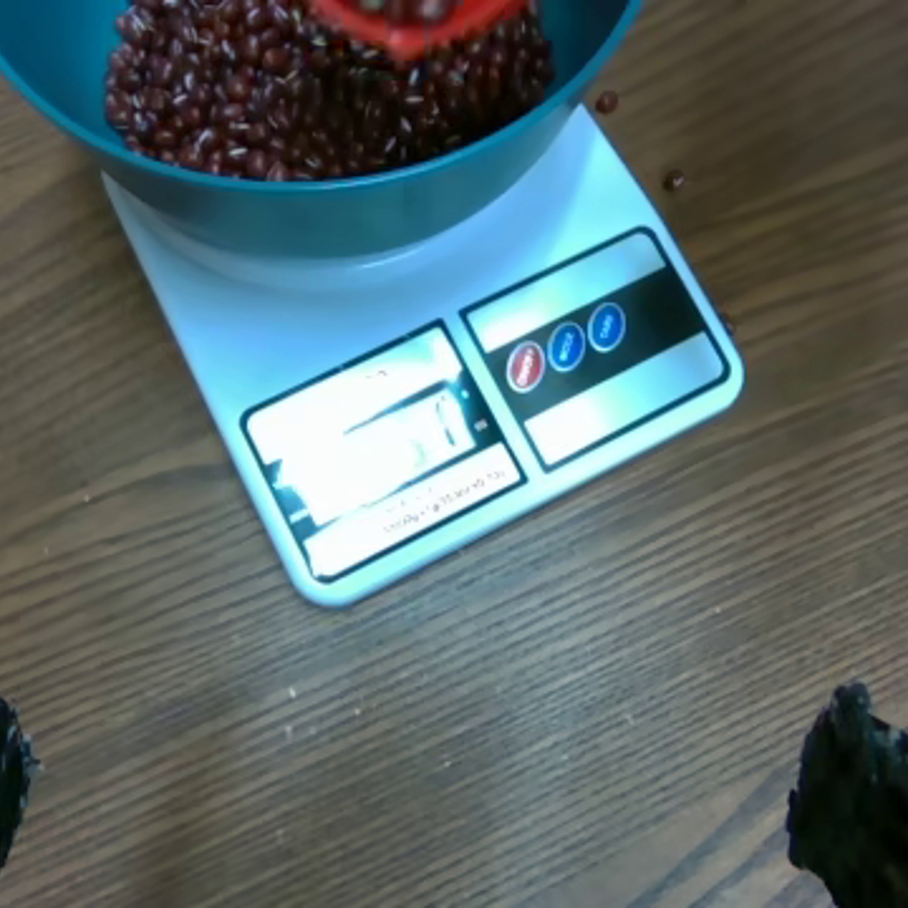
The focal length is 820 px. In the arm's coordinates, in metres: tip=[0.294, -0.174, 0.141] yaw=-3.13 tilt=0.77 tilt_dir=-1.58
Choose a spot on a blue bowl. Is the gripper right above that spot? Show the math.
Blue bowl: at (364, 215)
Going straight down, the gripper lands at: (413, 733)
Offset right in the picture ≈ -0.013 m
Offset up in the picture ≈ 0.117 m
Picture right, in the arm's axes = (cos(yaw), sin(yaw)) = (cos(-3.13), sin(-3.13)) = (-1.000, -0.012)
Picture up, in the arm's axes = (-sin(yaw), cos(yaw)) = (0.012, -1.000)
Move = offset right × picture right + offset up × picture up = -0.013 × (-1.000, -0.012) + 0.117 × (0.012, -1.000) = (0.014, -0.117) m
New position = tip + move = (0.294, -0.174) + (0.014, -0.117) = (0.308, -0.291) m
Distance to move = √(0.014² + (-0.117)²) = 0.118 m
Lined up (within 0.02 m)? 0.118 ≥ 0.02, so no
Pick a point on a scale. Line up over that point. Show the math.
Scale: at (437, 377)
Going straight down, the gripper lands at: (413, 733)
Offset right in the picture ≈ 0.006 m
Offset up in the picture ≈ 0.102 m
Picture right, in the arm's axes = (cos(yaw), sin(yaw)) = (cos(-3.13), sin(-3.13)) = (-1.000, -0.012)
Picture up, in the arm's axes = (-sin(yaw), cos(yaw)) = (0.012, -1.000)
Move = offset right × picture right + offset up × picture up = 0.006 × (-1.000, -0.012) + 0.102 × (0.012, -1.000) = (-0.005, -0.102) m
New position = tip + move = (0.294, -0.174) + (-0.005, -0.102) = (0.289, -0.276) m
Distance to move = √((-0.005)² + (-0.102)²) = 0.102 m
Lined up before moving (within 0.02 m)? 0.102 ≥ 0.02, so no
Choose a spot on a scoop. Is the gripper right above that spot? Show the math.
Scoop: at (409, 39)
Going straight down, the gripper lands at: (413, 733)
Offset right in the picture ≈ -0.003 m
Offset up in the picture ≈ 0.190 m
Picture right, in the arm's axes = (cos(yaw), sin(yaw)) = (cos(-3.13), sin(-3.13)) = (-1.000, -0.012)
Picture up, in the arm's axes = (-sin(yaw), cos(yaw)) = (0.012, -1.000)
Move = offset right × picture right + offset up × picture up = -0.003 × (-1.000, -0.012) + 0.190 × (0.012, -1.000) = (0.005, -0.190) m
New position = tip + move = (0.294, -0.174) + (0.005, -0.190) = (0.299, -0.364) m
Distance to move = √(0.005² + (-0.190)²) = 0.190 m
Lined up (within 0.02 m)? 0.190 ≥ 0.02, so no
